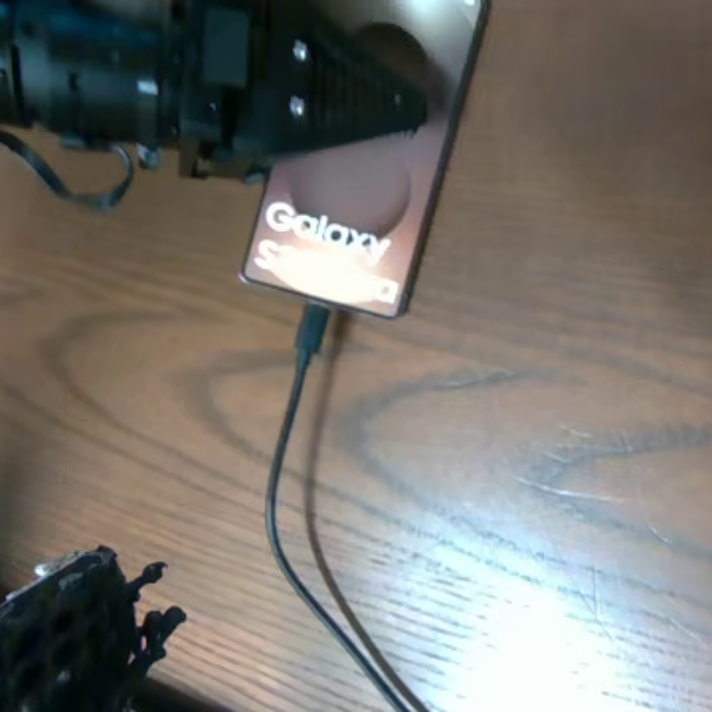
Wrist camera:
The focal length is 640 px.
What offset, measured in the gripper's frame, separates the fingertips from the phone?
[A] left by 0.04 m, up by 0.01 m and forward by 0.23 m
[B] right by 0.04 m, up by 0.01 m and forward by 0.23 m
[A]
